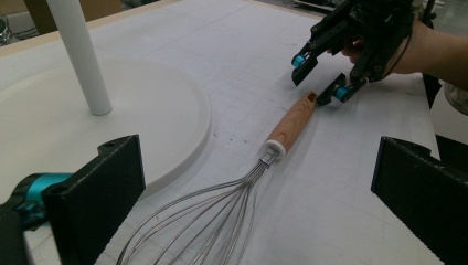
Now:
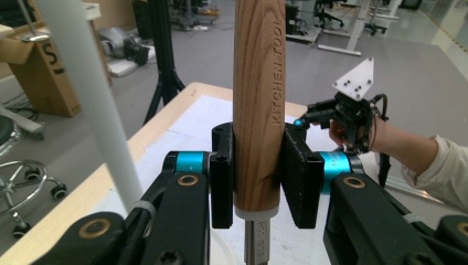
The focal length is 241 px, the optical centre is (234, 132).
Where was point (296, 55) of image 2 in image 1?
hidden
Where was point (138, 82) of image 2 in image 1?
hidden
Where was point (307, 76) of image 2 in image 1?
hidden
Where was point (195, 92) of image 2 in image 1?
out of view
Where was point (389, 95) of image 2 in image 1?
hidden
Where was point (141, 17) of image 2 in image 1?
out of view
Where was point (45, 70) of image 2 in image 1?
out of view
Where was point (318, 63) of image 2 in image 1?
hidden
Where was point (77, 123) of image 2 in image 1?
hidden
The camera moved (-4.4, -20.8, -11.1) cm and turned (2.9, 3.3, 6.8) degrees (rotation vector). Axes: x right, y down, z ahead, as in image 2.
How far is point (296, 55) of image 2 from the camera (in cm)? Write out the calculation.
In image 1: hidden, so can't triangulate
Depth by eye ≈ 282.5 cm
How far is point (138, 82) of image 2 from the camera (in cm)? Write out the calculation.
In image 1: hidden, so can't triangulate
Depth by eye ≈ 212.5 cm
